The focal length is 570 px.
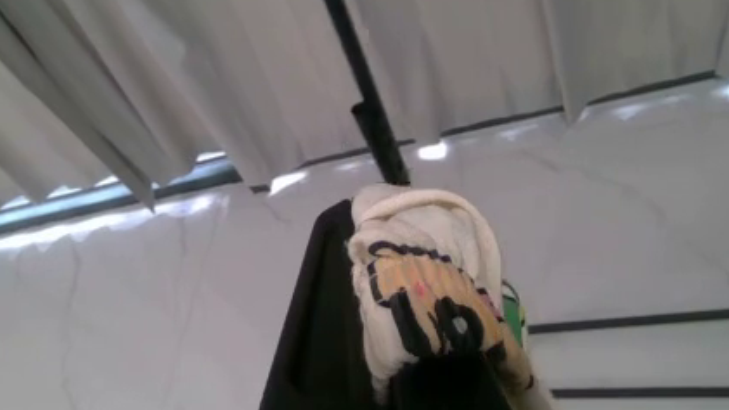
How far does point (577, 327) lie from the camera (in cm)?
121.4

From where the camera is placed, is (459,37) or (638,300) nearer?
(638,300)

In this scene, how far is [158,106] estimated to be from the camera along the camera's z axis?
1633 mm

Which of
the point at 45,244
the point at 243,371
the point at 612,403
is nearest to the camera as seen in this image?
the point at 612,403

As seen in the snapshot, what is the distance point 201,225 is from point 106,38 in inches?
25.08

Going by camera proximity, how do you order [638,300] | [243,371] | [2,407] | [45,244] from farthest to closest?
[45,244]
[2,407]
[243,371]
[638,300]

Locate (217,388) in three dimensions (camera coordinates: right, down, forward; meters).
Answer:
(-0.379, 0.474, 1.390)

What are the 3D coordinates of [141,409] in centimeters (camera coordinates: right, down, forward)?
(-59.4, 54.5, 141.2)

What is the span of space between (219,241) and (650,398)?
1.213 metres

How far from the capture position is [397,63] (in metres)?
1.545

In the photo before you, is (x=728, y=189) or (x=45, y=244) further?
(x=45, y=244)

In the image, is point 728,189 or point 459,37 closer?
point 728,189

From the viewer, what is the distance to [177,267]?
171.0 centimetres

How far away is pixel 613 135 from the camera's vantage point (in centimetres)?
153.0

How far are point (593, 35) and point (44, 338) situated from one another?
71.77 inches

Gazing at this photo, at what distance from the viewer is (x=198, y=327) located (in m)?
1.537

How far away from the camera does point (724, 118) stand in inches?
57.38

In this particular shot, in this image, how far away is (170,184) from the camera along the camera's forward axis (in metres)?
1.837

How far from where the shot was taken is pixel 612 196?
4.639 feet

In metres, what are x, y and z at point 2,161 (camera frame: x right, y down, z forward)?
(-1.330, -0.161, 1.941)

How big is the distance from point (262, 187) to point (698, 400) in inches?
50.54

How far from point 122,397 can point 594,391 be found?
1.176m

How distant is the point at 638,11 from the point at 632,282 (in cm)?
67.4
